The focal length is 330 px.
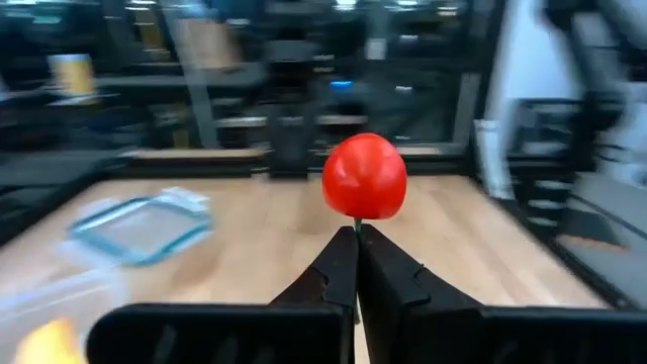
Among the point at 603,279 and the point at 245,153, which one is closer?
the point at 603,279

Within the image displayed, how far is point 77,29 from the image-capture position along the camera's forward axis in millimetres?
2388

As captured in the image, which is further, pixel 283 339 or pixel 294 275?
pixel 294 275

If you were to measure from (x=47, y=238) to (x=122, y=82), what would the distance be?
0.653m

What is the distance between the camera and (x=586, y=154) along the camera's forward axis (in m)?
0.664

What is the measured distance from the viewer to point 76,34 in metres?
2.402

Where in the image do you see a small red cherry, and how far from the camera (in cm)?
(365, 177), 9.5 cm

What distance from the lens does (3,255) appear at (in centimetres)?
41.3

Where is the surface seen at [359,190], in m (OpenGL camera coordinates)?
(0.009, -0.001, -0.095)

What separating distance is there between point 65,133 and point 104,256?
3.576m

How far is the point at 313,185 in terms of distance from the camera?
61.8 cm

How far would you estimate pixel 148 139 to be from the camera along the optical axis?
7.655 ft

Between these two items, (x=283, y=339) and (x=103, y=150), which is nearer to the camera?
(x=283, y=339)

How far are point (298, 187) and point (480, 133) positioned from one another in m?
0.355

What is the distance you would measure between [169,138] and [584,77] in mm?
2402

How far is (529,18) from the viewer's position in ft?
2.284

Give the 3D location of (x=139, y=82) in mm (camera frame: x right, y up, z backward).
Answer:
(-543, 299, -940)

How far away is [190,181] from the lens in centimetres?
62.8
